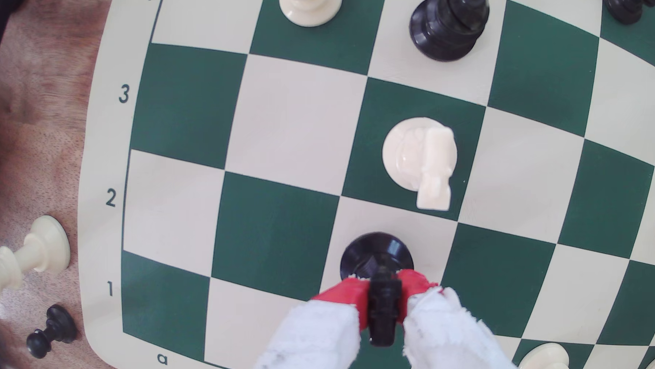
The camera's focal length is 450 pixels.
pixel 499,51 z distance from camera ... 12.3 centimetres.
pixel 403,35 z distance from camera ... 12.5 centimetres.
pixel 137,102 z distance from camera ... 13.5 centimetres.
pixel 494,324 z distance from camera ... 13.9 centimetres.
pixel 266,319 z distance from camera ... 14.4 centimetres.
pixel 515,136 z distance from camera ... 12.7 centimetres.
